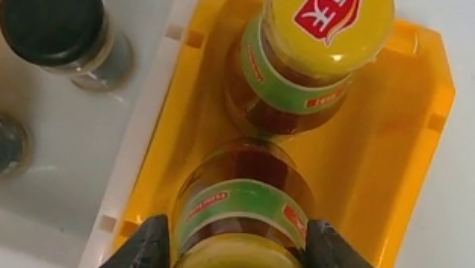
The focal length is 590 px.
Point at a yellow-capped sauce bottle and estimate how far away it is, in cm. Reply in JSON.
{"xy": [322, 24], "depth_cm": 14.6}
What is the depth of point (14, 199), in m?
0.33
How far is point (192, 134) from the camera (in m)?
0.27
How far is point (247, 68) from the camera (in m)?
0.20
